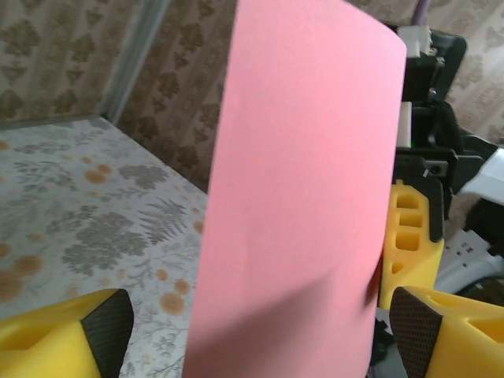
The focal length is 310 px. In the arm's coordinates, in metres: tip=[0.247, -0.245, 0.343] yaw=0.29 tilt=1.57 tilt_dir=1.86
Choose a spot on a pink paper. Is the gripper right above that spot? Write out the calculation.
Pink paper: pixel (263, 242)
Spot straight below the gripper: (260, 301)
Gap right in the image ≈ -0.009 m
Gap up in the image ≈ 0.005 m
Image right, in the arm's axes = (cos(yaw), sin(yaw)) = (cos(0.29), sin(0.29)) = (0.958, 0.286)
Image up, in the arm's axes = (-sin(yaw), cos(yaw)) = (-0.286, 0.958)
Move = gap right × image right + gap up × image up = -0.009 × (0.958, 0.286) + 0.005 × (-0.286, 0.958) = (-0.010, 0.002) m
Target = tip + move = (0.247, -0.245) + (-0.010, 0.002) = (0.237, -0.243) m
Length of the move = √((-0.010)² + 0.002²) = 0.010 m
Lined up (within 0.02 m)? 0.010 < 0.02, so yes
